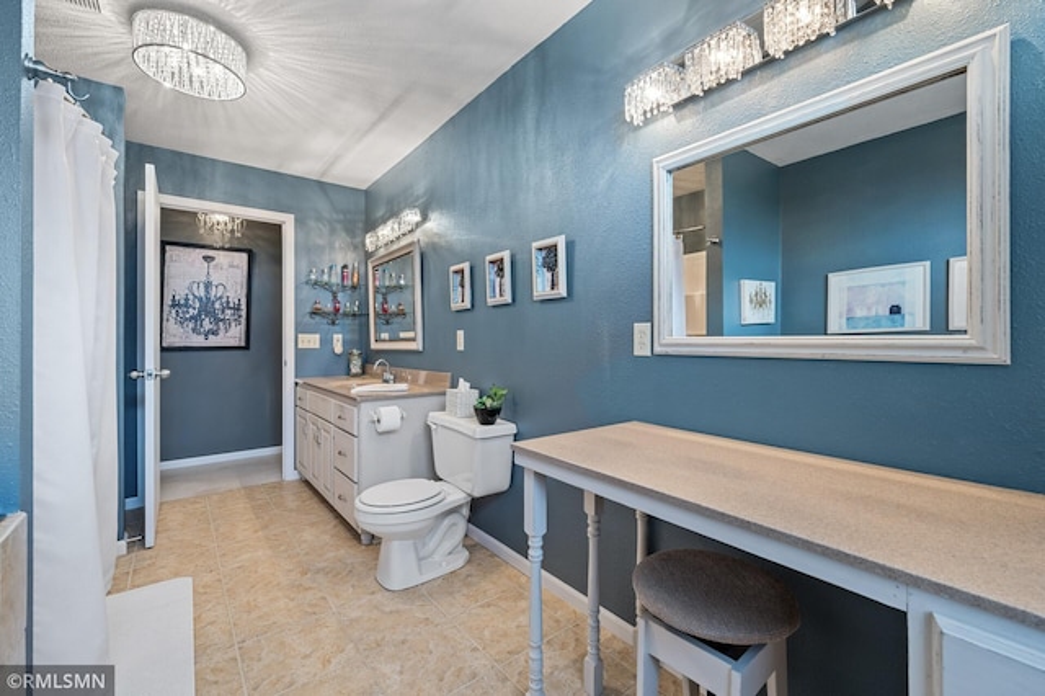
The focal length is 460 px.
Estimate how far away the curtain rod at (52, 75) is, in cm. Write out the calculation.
Opposite edges: (22, 63), (90, 96)
Real size: about 16.9 cm
Size in the image = sqrt((90 - 22)^2 + (96 - 63)^2) = 76 px
Distance from the camera = focal length * real size / size in the image = 460 * 16.9 / 76 = 102.3 cm
